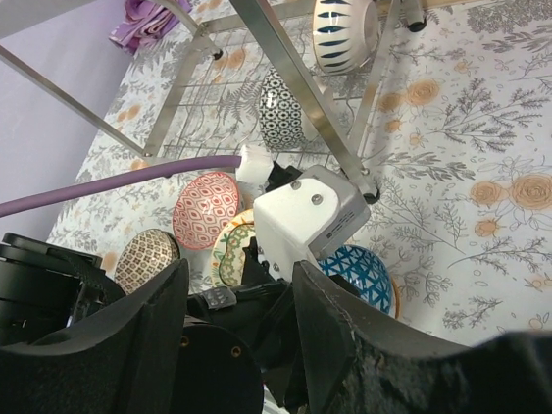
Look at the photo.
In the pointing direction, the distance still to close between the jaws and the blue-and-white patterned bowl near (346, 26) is 37 cm.
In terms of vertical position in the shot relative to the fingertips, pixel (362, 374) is further down.
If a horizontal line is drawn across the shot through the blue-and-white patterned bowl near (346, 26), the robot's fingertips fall below it.
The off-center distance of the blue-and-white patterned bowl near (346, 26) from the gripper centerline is 12 cm right.
